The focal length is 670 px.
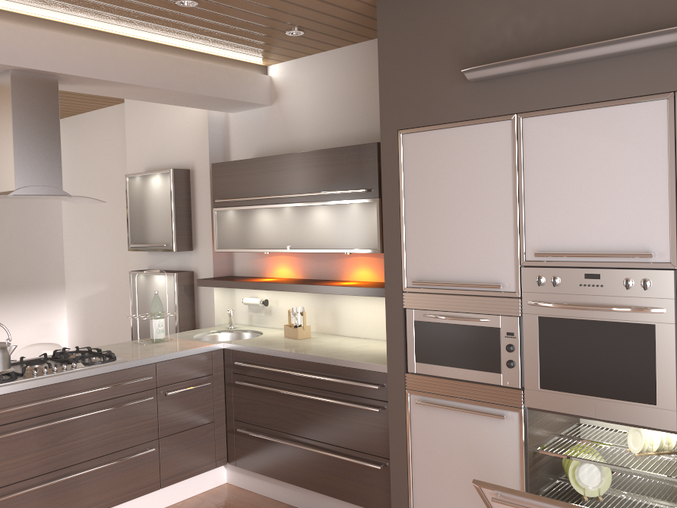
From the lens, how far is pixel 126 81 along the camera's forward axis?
146 inches

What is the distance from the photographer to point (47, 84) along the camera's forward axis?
344cm

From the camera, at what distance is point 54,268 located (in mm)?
6428

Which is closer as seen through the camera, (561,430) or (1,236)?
(561,430)

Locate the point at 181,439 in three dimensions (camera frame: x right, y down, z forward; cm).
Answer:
(-91, 108, 391)

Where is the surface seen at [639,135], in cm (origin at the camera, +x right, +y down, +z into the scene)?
(111, -44, 250)

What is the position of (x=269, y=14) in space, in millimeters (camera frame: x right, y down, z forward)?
(-355, -1229, 3427)

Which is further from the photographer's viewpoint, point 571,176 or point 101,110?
point 101,110

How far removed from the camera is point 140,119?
5.30 meters

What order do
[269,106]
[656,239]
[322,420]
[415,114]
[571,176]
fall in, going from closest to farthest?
1. [656,239]
2. [571,176]
3. [415,114]
4. [322,420]
5. [269,106]

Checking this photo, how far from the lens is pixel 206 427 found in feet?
13.3

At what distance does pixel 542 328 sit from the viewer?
9.09ft

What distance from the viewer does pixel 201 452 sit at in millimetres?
4029

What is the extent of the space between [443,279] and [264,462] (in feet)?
5.54

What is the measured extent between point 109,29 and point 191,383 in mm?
2040

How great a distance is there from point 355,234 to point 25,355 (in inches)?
101

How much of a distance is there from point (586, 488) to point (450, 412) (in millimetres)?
637

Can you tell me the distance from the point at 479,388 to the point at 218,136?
2784 mm

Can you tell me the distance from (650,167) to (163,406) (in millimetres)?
2779

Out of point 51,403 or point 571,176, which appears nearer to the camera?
point 571,176

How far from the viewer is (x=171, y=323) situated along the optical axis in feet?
16.1

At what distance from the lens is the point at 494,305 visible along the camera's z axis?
291cm

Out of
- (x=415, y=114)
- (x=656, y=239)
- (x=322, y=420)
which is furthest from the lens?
(x=322, y=420)
